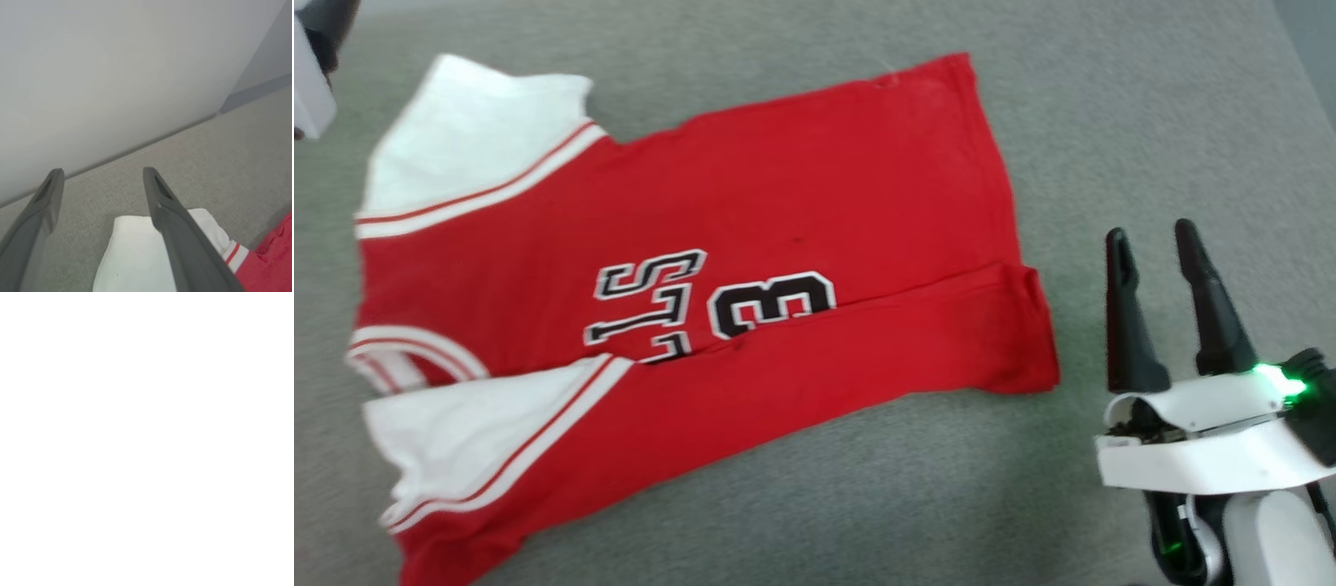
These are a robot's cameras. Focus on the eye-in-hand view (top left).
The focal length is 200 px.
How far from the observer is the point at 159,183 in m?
0.093

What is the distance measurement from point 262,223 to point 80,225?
22.0 centimetres

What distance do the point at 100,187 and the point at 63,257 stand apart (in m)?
0.094

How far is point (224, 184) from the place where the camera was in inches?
11.96

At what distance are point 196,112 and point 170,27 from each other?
9.81 inches

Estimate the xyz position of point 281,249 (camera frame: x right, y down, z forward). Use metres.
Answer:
(0.147, 0.114, 0.247)

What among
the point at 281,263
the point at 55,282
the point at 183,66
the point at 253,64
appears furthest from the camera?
the point at 253,64

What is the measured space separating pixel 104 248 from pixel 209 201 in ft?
0.482

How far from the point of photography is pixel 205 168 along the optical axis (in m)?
0.319

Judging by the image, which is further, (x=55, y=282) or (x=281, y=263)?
(x=281, y=263)

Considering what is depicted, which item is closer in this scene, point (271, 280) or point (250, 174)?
point (271, 280)

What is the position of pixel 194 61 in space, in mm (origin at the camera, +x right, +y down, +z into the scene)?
(92, -164, 405)

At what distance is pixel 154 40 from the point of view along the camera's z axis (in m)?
0.319

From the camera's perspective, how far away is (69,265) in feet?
0.651

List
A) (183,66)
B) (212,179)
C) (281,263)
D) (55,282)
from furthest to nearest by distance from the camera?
(183,66), (212,179), (281,263), (55,282)

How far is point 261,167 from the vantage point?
337mm

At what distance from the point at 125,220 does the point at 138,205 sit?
0.100 ft

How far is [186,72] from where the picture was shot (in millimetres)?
411

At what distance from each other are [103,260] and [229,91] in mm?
491

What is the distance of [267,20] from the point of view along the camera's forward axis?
427 mm

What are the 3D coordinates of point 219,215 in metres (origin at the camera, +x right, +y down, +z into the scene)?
(0.089, 0.085, 0.269)

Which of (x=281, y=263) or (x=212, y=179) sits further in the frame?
(x=212, y=179)

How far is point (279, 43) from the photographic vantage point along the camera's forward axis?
1.665ft
